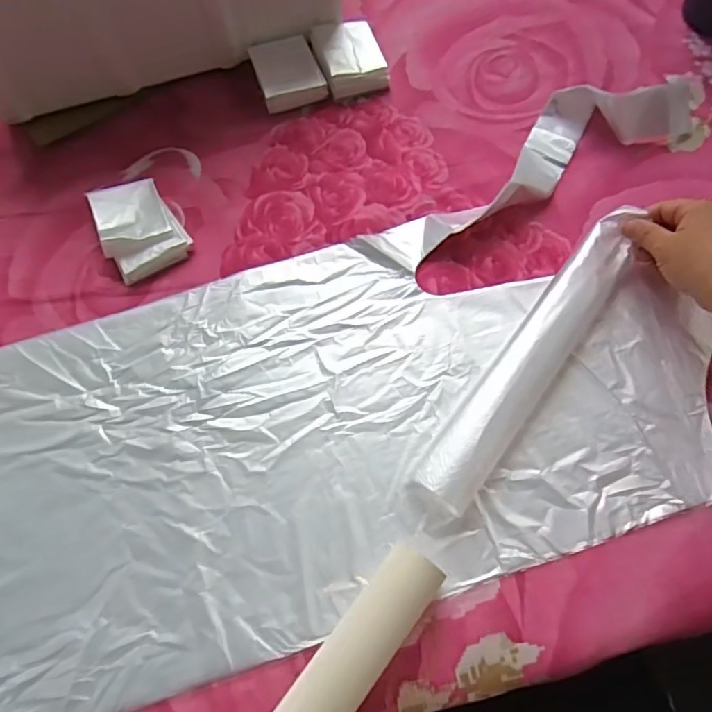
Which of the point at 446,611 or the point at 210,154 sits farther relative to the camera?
the point at 210,154

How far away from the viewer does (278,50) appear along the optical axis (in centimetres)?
57.5

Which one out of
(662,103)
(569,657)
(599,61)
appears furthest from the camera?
(599,61)

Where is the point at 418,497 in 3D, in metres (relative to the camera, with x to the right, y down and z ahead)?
(0.048, 0.107, 0.401)

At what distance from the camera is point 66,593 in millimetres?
391

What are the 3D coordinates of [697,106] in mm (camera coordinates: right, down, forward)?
(342, -250, 528)

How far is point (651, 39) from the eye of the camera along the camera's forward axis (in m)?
0.568

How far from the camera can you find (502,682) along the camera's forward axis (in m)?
0.356

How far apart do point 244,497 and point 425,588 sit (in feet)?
0.504

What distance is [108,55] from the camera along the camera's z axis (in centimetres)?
55.9

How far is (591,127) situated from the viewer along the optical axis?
0.526 metres

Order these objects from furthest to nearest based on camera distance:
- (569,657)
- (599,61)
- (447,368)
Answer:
(599,61)
(447,368)
(569,657)

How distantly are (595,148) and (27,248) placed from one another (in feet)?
1.846

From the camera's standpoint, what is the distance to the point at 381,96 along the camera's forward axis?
0.570 meters

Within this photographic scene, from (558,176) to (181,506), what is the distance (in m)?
0.450

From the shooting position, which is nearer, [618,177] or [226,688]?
[226,688]

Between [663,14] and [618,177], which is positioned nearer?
[618,177]

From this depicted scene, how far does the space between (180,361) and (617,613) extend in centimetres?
38.7

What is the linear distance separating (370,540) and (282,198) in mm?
332

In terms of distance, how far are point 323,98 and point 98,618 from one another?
526 mm

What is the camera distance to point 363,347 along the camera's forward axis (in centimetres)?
45.4

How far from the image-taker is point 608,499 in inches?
15.39

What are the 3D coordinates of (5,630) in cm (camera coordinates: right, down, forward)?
(-25.4, 19.9, 38.2)
